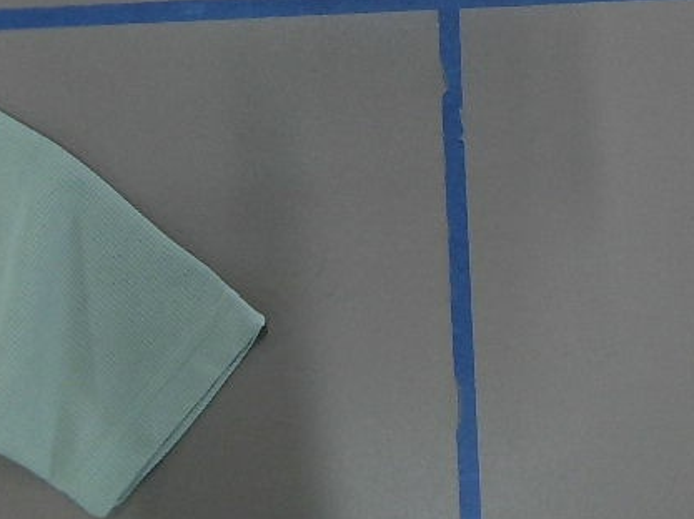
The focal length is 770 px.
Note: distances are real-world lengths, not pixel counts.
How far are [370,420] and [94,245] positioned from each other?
15.6 cm

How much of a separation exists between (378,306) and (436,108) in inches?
3.89

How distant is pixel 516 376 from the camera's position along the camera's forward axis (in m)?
0.364

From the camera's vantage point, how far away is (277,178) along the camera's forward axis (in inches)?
14.61

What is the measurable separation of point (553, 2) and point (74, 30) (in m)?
0.229

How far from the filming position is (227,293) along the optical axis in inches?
14.65

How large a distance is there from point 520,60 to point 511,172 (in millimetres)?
53

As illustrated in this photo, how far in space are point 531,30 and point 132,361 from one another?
0.813ft

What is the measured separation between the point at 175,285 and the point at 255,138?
80mm

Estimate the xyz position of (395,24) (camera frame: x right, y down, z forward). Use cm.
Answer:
(2.3, -11.3, 36.6)

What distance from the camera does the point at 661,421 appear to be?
0.359 metres

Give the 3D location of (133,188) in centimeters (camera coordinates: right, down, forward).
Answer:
(-10.1, -3.4, 37.7)

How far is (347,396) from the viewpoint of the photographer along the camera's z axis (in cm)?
37.0

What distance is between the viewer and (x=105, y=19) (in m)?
0.377

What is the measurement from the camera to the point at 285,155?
371mm

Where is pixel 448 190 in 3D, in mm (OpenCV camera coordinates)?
(49, -33, 365)

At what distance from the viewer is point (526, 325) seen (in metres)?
0.363

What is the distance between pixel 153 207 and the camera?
376 mm
